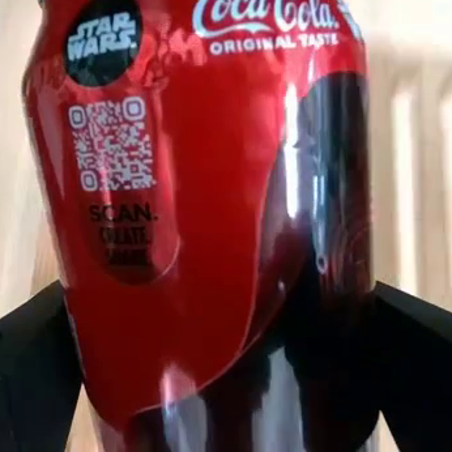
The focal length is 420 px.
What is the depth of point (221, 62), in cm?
6.2
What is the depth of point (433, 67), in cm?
22.9
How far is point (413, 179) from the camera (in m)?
0.218
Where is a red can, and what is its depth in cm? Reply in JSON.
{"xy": [197, 88], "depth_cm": 6.2}
